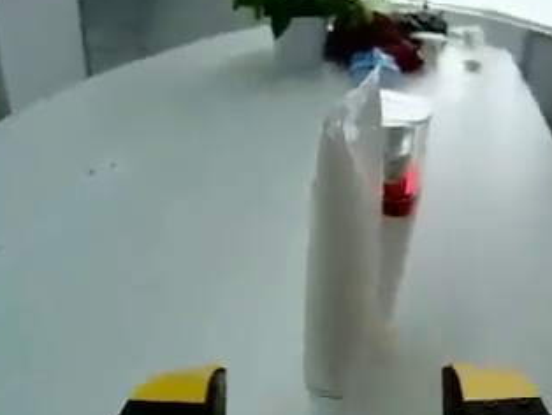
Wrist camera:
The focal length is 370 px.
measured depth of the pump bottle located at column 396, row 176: 16.5 cm.
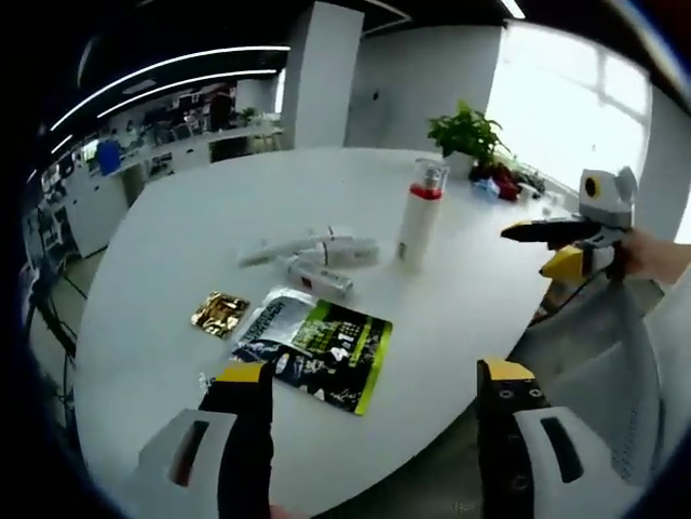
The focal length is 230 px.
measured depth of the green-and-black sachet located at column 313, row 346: 22.8 cm.
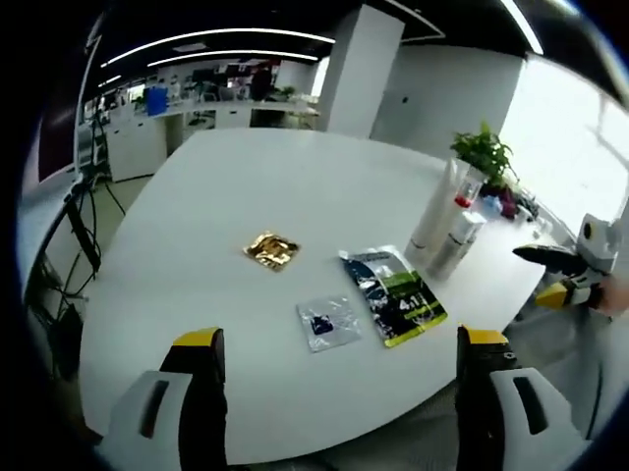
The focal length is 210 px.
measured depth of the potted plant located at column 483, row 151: 78.6 cm.
